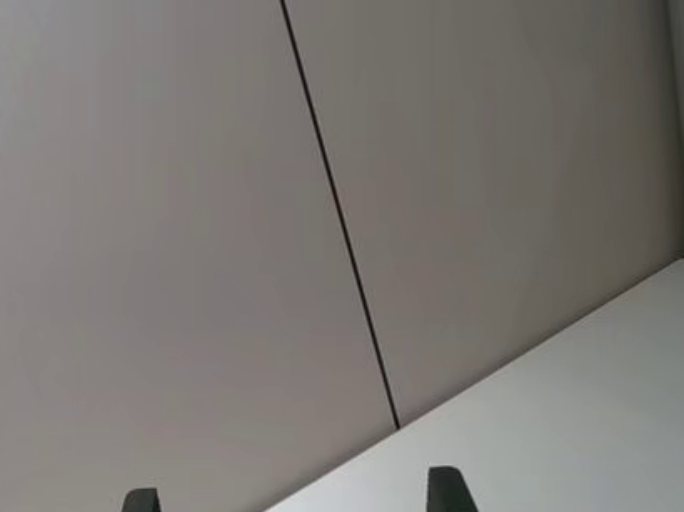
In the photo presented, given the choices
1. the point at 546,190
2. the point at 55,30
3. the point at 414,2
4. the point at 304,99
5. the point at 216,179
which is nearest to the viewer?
the point at 55,30

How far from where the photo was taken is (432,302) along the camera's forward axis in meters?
0.631

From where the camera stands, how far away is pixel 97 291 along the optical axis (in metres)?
0.459

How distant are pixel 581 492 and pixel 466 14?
0.411 meters

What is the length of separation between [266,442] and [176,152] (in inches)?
9.93

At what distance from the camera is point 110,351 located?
46.9cm

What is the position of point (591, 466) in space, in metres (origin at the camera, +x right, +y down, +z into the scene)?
(0.186, 0.158, 0.507)

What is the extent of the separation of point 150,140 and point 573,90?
1.448 feet

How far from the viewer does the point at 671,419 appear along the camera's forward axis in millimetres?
538

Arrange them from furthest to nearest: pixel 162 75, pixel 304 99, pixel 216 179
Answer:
pixel 304 99 → pixel 216 179 → pixel 162 75

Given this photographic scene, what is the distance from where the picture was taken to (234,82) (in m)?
0.498

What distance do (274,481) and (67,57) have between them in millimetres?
375

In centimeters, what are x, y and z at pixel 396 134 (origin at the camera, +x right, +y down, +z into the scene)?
(4.6, -10.6, 58.5)

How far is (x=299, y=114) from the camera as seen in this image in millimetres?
531

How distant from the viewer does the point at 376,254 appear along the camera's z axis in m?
0.589

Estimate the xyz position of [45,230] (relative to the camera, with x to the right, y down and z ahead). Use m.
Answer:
(-0.204, -0.018, 0.435)

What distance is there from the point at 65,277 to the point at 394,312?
0.293 metres

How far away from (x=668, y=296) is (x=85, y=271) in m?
0.604

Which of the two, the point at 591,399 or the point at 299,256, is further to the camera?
the point at 591,399

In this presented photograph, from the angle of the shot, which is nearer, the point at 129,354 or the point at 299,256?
the point at 129,354

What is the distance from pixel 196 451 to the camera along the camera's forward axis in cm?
51.6

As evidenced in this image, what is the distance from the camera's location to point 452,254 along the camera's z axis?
636 mm

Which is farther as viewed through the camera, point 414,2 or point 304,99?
point 414,2
